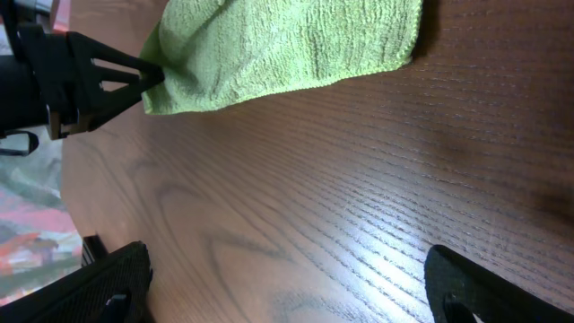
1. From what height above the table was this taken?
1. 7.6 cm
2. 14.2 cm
2
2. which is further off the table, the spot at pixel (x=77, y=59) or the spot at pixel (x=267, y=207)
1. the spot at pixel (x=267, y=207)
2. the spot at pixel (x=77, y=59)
2
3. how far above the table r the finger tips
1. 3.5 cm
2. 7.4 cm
2
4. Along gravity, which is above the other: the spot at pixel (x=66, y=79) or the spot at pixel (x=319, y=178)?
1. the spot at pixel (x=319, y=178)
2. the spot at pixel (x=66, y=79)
2
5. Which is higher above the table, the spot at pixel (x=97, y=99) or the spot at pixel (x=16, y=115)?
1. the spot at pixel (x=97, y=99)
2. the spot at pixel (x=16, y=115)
2
